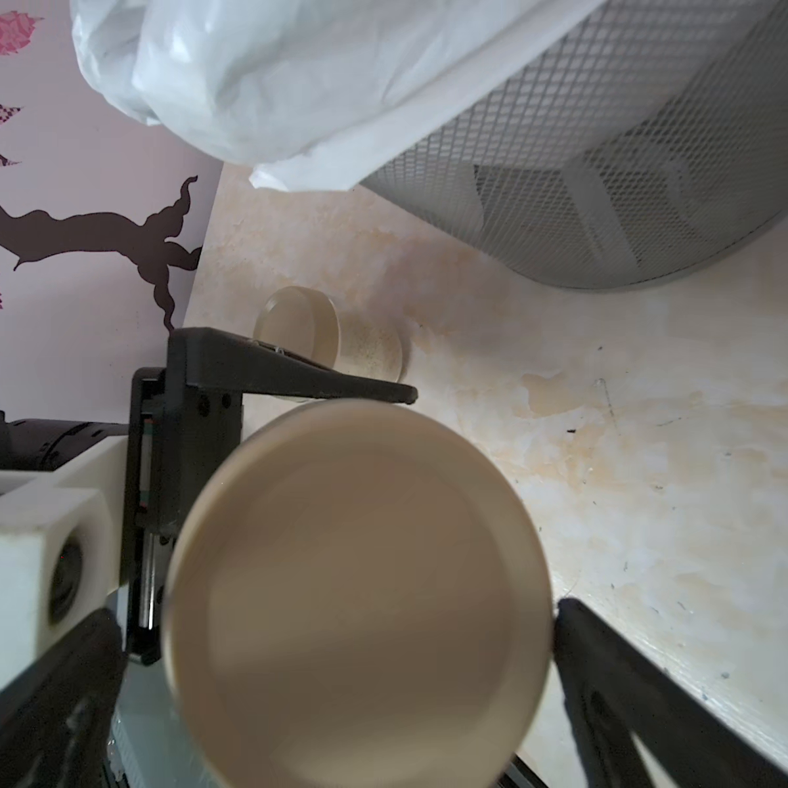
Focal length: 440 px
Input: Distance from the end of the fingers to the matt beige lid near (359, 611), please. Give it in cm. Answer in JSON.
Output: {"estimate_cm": 1.1}
